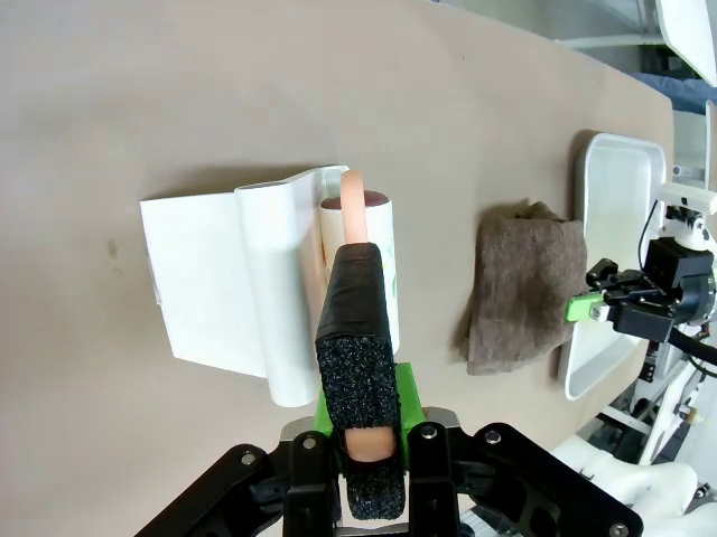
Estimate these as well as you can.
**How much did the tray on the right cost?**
The photo doesn't show what the tray cost, so I can't tell.

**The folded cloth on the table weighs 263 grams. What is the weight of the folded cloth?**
263 grams

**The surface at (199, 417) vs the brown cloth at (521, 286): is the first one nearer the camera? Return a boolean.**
True

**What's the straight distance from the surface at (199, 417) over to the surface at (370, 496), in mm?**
Approximately 201 millimetres.

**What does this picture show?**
A robot gripper holds a black object with a pinkish stick over a beige table with a partly unrolled white sheet, a folded brown cloth and a white tray, while another robot arm is at the right.

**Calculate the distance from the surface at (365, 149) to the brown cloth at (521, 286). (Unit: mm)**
205 millimetres

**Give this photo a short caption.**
Robot gripper working over a table

